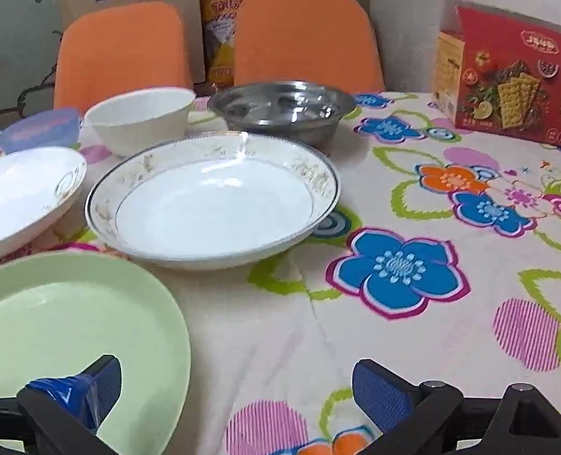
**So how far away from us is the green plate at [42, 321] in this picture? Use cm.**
20.1 centimeters

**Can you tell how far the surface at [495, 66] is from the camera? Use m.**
0.406 meters

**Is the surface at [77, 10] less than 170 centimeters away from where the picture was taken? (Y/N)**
Y

